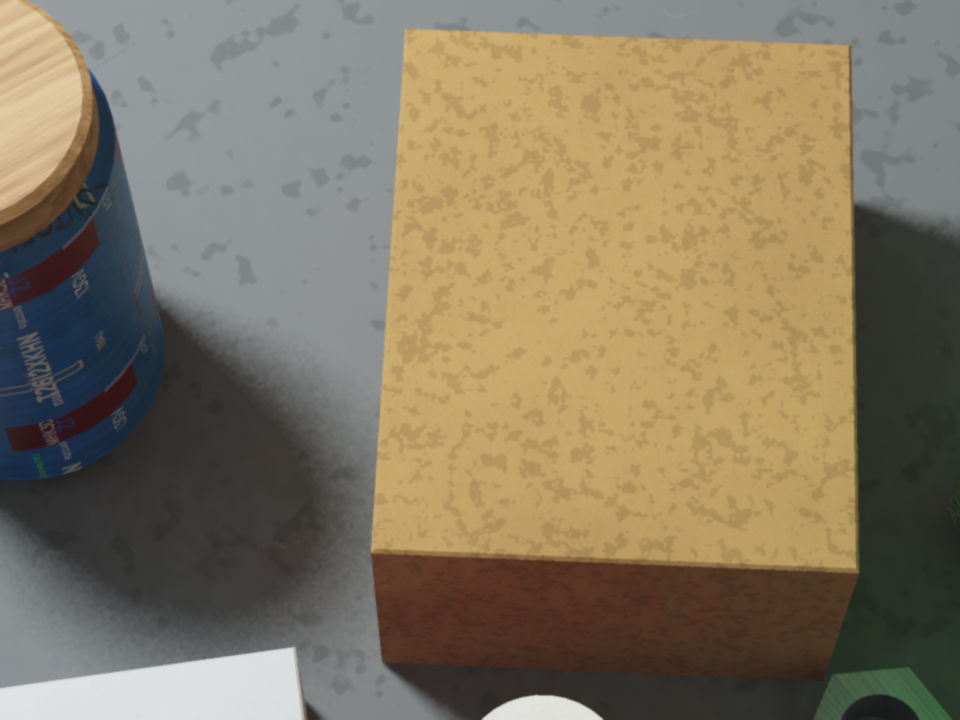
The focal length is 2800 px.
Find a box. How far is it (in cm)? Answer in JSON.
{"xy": [619, 357], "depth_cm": 64.3}
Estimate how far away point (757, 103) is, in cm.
67.2
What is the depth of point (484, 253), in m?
0.65
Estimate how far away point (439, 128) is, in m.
0.67
